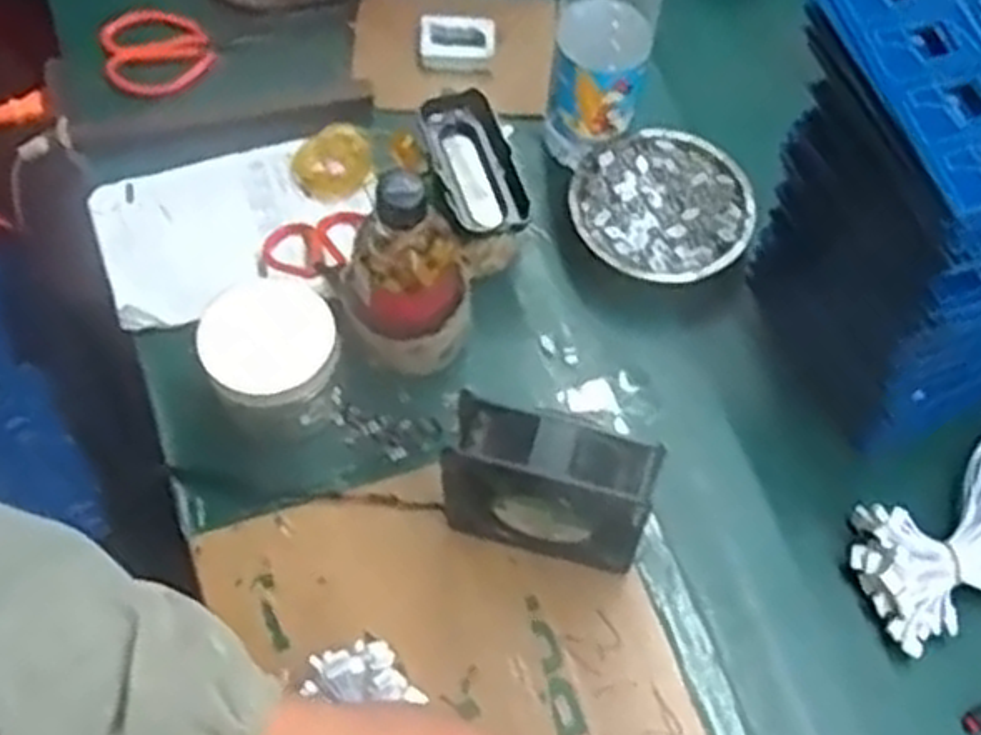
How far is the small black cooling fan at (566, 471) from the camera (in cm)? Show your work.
Edges: (443, 454), (652, 510)
Actual span ≈ 13.0 cm
Apparent span = √((652 - 443)² + (510 - 454)²) = 216 px
Focal length ≈ 1110 px
Depth = focal length · actual span / apparent span = 1110 · 13.0 / 216 = 66.8 cm
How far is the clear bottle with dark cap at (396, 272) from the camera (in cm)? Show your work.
Edges: (404, 169), (404, 374)
Actual span ≈ 12.8 cm
Apparent span = 374 - 169 = 205 px
Depth = focal length · actual span / apparent span = 1110 · 12.8 / 205 = 69.3 cm
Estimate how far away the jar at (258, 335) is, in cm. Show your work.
Edges: (194, 339), (339, 339)
Actual span ≈ 9.4 cm
Apparent span = 339 - 194 = 145 px
Depth = focal length · actual span / apparent span = 1110 · 9.4 / 145 = 72.0 cm
